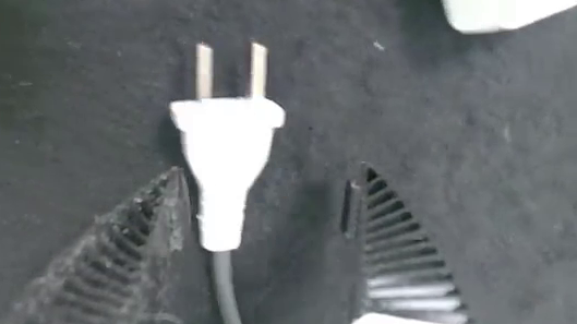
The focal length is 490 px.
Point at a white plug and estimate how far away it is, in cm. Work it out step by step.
Position in the image: (226, 131)
Opposite edges: (185, 154), (273, 134)
Apparent span = √((273 - 185)² + (154 - 134)²) = 90 px
Physical span ≈ 2.2 cm
Depth = focal length · physical span / apparent span = 490 · 2.2 / 90 = 12.0 cm
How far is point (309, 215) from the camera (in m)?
0.134
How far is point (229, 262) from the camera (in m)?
0.132
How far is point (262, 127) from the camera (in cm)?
11.7
